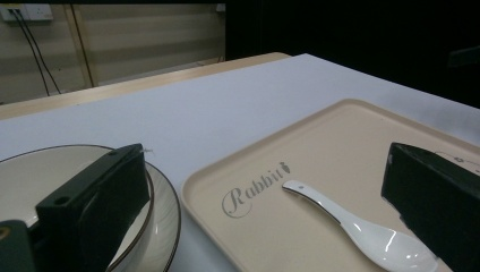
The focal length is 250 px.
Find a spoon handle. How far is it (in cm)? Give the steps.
Pixel: (293, 186)
Edge pixels: (287, 181), (350, 220)
Span in the image = sqrt((350 - 287)^2 + (220 - 181)^2) = 74 px
Physical span ≈ 6.9 cm
Depth = focal length * physical span / span in the image = 250 * 6.9 / 74 = 23.3 cm
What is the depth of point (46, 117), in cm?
33.4
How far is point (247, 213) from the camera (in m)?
0.231
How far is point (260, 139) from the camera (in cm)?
31.5
